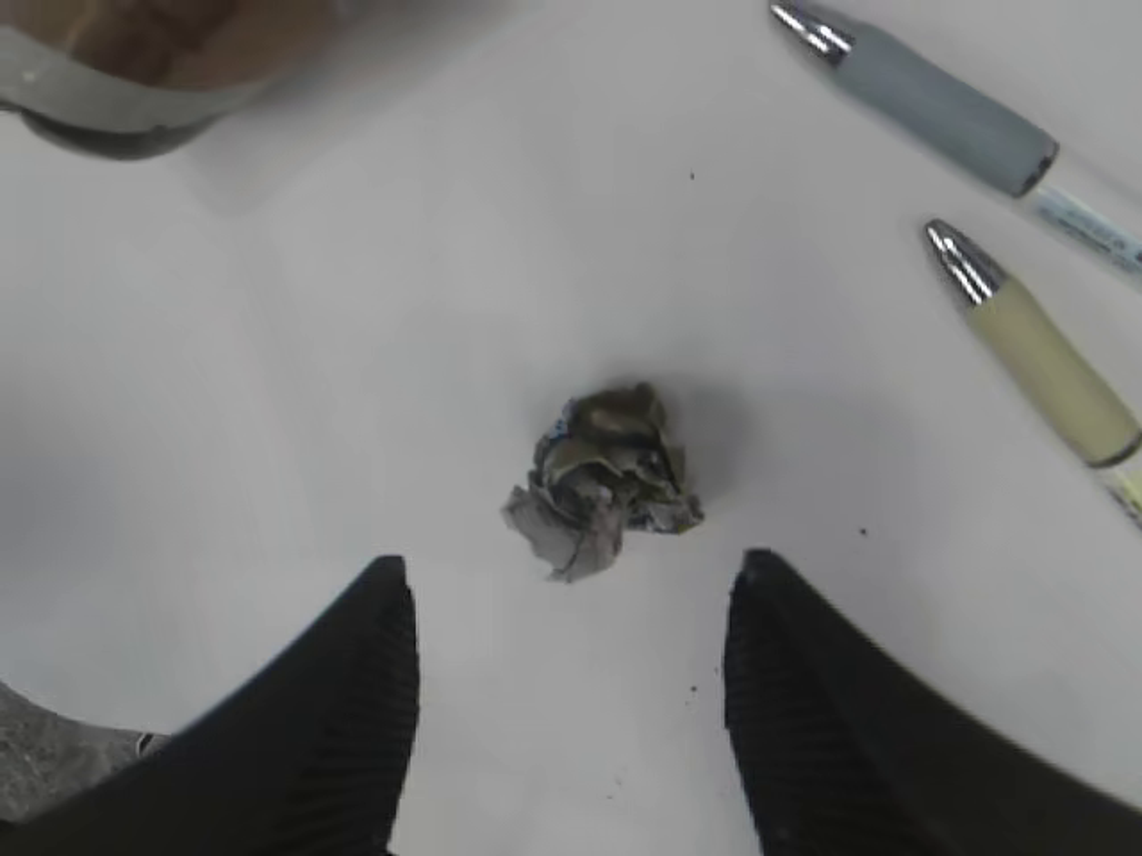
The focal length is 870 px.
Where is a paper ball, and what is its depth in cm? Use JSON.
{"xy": [605, 482], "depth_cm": 16.2}
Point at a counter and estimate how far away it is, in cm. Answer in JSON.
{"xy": [266, 357], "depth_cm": 19.3}
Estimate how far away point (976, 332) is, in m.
0.164
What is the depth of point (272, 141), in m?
0.181
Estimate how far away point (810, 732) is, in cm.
8.6
